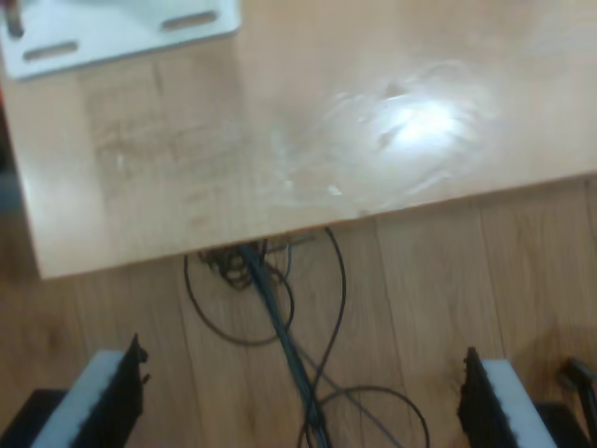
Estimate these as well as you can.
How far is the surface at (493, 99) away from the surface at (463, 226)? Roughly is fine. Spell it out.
seven hundred fifty-four millimetres

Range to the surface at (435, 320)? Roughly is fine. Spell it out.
one thousand forty-six millimetres

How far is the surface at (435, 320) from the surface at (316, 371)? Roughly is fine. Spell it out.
two hundred thirty-nine millimetres

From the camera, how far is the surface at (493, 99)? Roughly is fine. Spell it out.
three hundred eight millimetres

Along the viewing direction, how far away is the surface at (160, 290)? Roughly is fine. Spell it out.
one thousand sixty-five millimetres

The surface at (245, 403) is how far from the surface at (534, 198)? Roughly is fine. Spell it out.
six hundred fifty millimetres

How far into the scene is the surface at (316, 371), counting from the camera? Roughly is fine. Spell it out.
one thousand sixty millimetres

